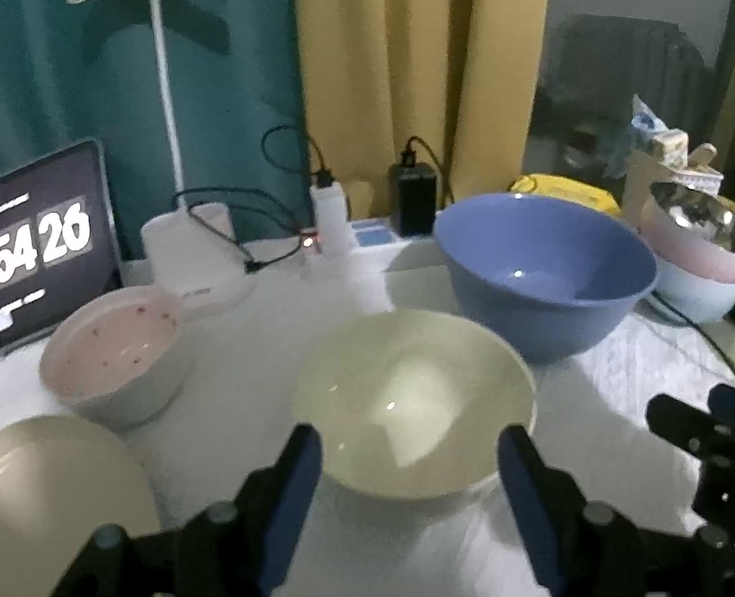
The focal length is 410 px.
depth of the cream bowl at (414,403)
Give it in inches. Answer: 9.9 in.
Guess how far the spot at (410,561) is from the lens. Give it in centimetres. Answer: 17.1 cm.
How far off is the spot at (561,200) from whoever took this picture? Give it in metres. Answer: 0.315 m.
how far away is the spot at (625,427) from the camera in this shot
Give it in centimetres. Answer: 22.1 cm.
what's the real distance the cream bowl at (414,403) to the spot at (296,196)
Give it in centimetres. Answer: 28.9 cm.
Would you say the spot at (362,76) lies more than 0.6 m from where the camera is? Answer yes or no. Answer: No.
